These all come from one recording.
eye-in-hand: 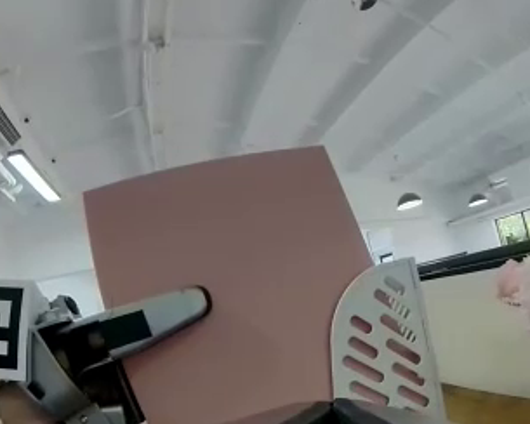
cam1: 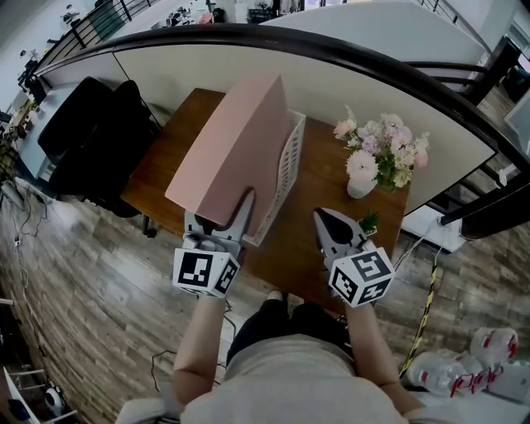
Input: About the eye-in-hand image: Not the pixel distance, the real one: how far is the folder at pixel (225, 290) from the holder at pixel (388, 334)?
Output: 0.15 m
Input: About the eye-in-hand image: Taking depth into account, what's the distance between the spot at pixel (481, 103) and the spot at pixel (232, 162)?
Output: 5.00 m
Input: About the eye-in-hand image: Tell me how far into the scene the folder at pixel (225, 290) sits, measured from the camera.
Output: 0.20 m
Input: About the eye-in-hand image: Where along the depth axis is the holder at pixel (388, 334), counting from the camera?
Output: 0.19 m
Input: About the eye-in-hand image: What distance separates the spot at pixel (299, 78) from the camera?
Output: 3.31 m
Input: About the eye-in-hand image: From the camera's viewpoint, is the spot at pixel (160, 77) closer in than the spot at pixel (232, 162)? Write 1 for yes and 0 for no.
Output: 0
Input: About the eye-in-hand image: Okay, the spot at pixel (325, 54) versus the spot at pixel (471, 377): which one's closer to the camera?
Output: the spot at pixel (471, 377)
